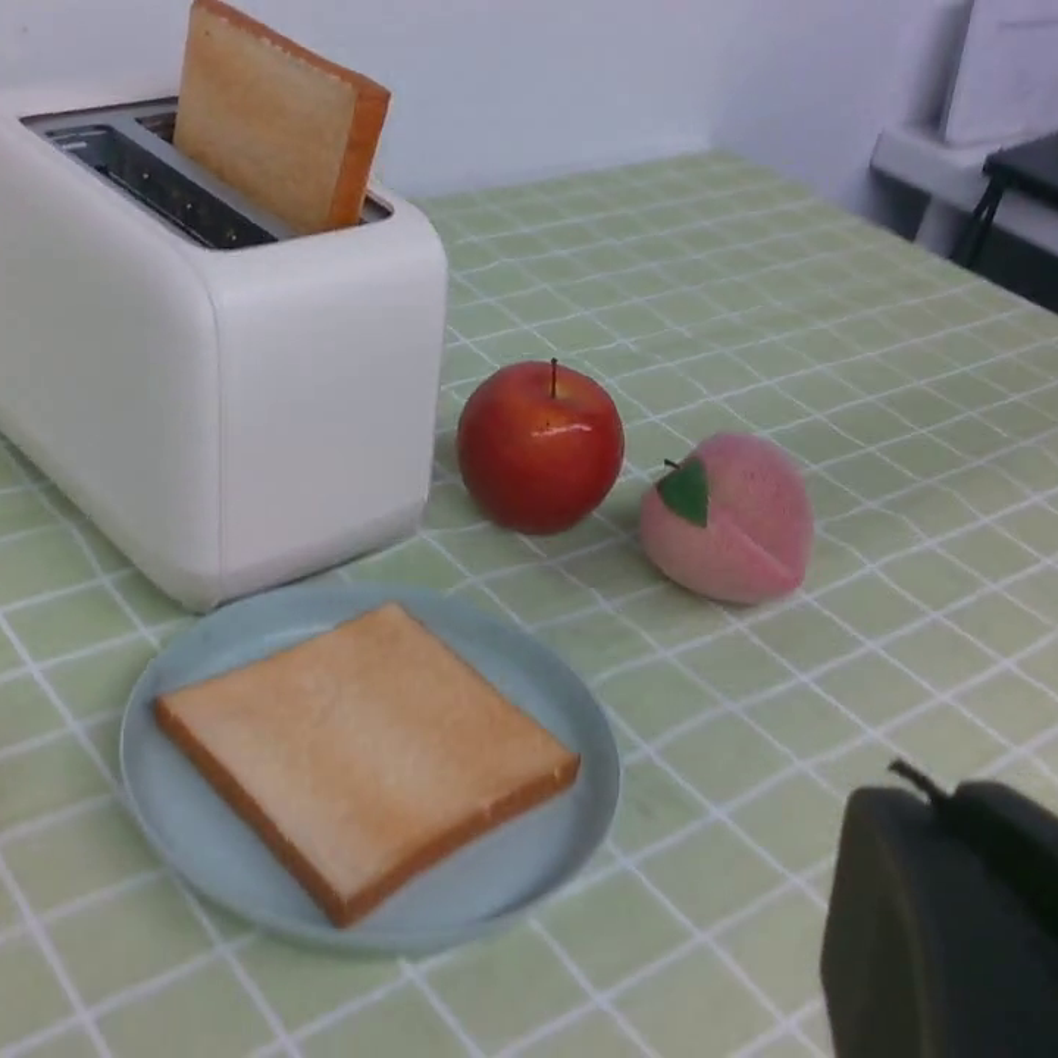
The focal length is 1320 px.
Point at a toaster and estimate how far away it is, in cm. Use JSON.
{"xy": [200, 350], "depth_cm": 47.0}
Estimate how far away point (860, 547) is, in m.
0.680
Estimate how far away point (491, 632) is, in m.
0.558
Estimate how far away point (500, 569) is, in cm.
61.9
